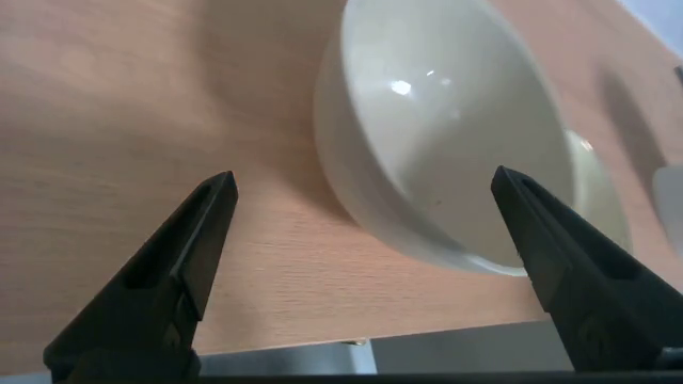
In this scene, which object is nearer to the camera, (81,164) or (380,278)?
(81,164)

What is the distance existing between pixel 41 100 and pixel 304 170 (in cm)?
10.3

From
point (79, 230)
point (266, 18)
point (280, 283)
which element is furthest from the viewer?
point (266, 18)

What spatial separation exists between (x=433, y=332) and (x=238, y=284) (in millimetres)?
108

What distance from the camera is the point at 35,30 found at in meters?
0.125

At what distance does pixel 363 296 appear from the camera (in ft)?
0.540

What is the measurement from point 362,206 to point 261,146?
5.8 centimetres

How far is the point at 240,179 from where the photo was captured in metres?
0.150

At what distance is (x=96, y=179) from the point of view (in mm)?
119

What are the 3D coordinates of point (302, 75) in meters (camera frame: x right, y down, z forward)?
(-0.021, -0.066, 0.190)

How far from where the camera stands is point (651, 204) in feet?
1.511

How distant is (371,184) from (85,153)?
0.101 m

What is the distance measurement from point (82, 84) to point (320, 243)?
0.113 meters

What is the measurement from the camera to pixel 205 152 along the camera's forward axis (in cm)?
14.5

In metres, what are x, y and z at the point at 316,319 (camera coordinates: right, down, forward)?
(-0.010, 0.053, 0.147)

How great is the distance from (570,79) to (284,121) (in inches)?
17.69

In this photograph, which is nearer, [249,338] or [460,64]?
[249,338]

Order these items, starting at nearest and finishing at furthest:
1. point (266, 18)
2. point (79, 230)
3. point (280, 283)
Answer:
point (79, 230)
point (280, 283)
point (266, 18)

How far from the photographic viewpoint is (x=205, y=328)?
123mm

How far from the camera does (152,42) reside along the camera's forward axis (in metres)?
0.149

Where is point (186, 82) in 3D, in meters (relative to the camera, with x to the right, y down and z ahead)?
(-0.068, -0.050, 0.151)

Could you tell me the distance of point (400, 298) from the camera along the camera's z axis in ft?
0.579

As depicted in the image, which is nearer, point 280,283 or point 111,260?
point 111,260
